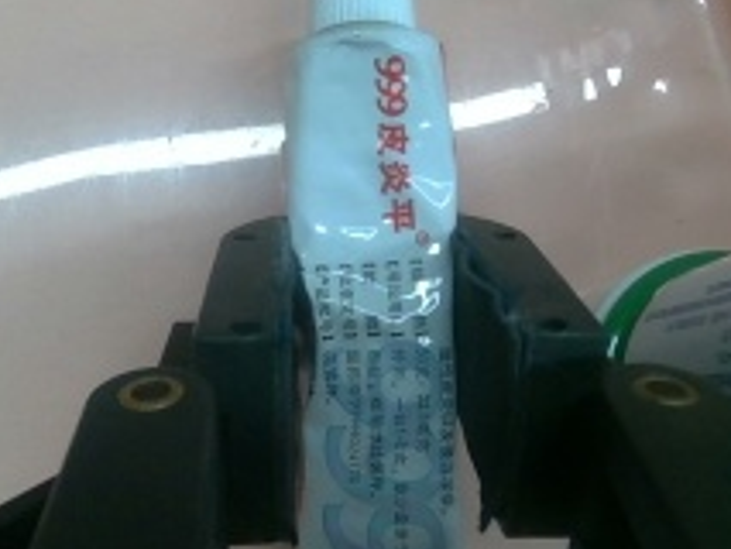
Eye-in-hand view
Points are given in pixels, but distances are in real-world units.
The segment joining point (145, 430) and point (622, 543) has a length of 2 inches.
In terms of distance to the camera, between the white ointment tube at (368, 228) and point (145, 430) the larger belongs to the white ointment tube at (368, 228).
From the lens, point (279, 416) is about 3 inches away.
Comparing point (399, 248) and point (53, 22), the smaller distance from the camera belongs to point (399, 248).
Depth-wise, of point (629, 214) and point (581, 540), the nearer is point (581, 540).
